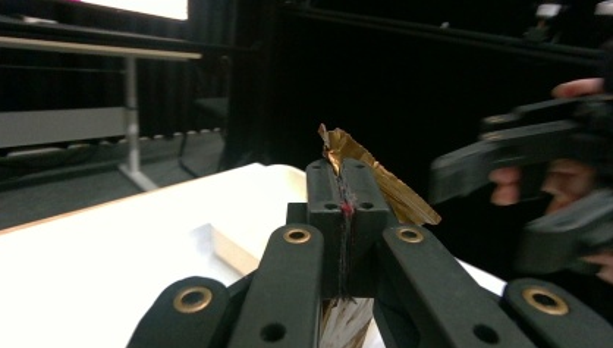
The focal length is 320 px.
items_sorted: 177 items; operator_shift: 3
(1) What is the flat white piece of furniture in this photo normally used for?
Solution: Working or placing things on
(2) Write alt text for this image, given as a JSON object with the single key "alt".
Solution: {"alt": "Close-up of a dark gripper pinching a wrinkled golden item over a white table, with a dark curtained background"}
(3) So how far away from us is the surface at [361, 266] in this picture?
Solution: 0.083 meters
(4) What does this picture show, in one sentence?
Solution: A black robotic gripper with brass-ringed joints holds a crinkled, shiny gold item above a white table, with a second gripper blurred at the right.
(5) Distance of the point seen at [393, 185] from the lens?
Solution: 0.121 meters
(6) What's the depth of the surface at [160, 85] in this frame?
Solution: 2.248 meters
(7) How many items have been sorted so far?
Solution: So far, 177 items have been sorted.
